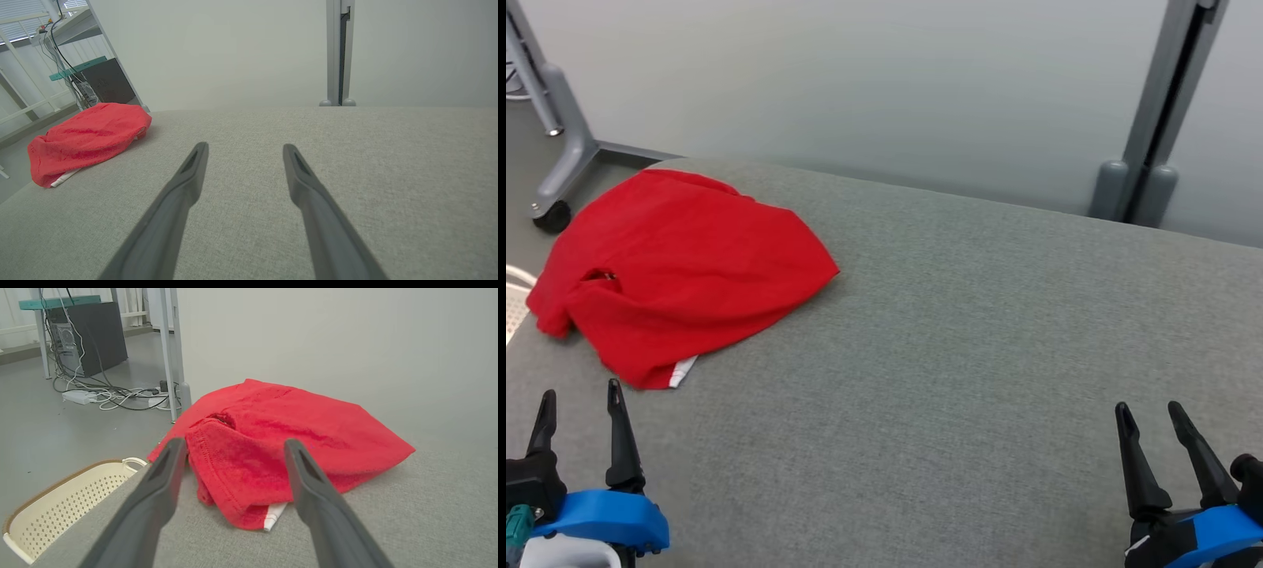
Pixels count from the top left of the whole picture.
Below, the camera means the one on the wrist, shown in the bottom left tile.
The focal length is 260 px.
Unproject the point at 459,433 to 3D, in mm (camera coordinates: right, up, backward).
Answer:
(523, -13, -638)

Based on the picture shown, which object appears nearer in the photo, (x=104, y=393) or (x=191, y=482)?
(x=191, y=482)

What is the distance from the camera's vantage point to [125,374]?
1.722 metres

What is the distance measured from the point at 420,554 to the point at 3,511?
1053 millimetres

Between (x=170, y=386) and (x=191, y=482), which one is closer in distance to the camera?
(x=191, y=482)

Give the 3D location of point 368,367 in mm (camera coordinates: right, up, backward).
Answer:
(308, 155, -668)

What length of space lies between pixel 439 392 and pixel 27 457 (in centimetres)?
139.7

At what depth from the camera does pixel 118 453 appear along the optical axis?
39.16 inches

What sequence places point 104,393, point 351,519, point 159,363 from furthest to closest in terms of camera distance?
point 159,363 → point 104,393 → point 351,519

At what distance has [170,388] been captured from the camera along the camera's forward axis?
1.122 metres

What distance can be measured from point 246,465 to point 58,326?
5.867 ft

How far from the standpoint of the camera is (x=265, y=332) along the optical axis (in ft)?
2.448

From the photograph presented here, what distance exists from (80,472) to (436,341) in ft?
3.026

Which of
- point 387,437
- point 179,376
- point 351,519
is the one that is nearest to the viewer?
point 351,519

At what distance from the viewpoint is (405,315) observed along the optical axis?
1.928ft

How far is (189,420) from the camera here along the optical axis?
1.025 feet

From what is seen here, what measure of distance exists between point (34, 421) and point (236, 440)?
1.415 m

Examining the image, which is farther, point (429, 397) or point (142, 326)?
point (142, 326)

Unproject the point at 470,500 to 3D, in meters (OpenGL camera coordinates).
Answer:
(0.233, -0.076, -0.267)

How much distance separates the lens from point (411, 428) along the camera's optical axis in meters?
0.682

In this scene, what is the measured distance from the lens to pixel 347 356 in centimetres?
67.8

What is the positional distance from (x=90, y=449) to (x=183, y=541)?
3.259ft

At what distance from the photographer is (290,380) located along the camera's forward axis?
2.540ft
